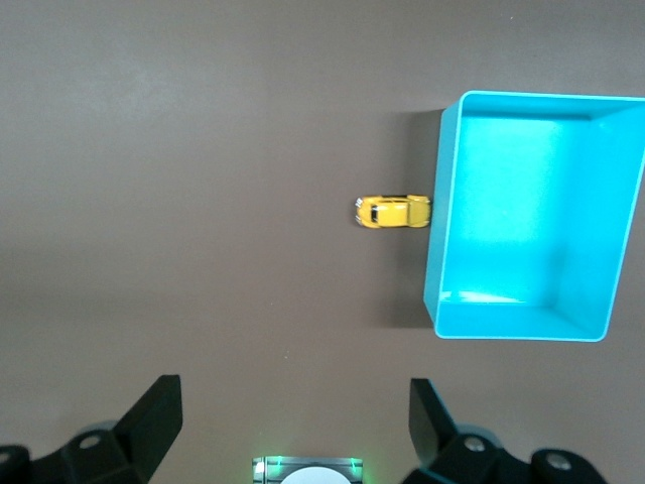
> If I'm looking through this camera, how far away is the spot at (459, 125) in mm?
490
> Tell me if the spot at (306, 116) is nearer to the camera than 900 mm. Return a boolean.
True
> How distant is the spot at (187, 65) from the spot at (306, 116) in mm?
180
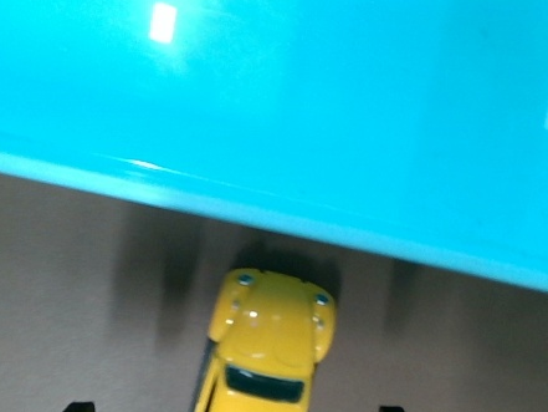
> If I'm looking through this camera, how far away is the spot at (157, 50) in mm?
199
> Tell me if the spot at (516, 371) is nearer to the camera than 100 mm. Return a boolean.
False
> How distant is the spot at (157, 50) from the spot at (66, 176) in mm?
96
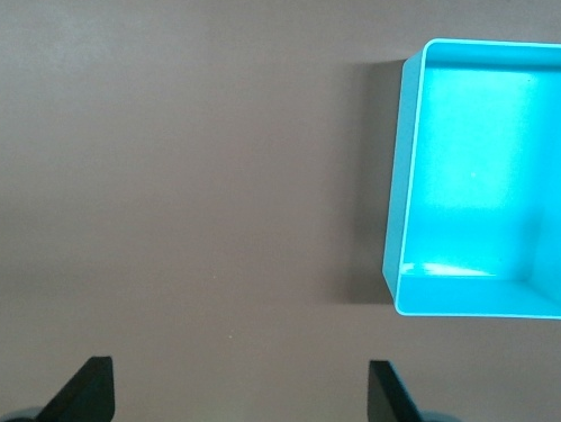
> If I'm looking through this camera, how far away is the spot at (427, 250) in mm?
633
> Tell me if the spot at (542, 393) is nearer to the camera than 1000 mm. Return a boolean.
True
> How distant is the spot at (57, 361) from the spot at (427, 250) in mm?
582
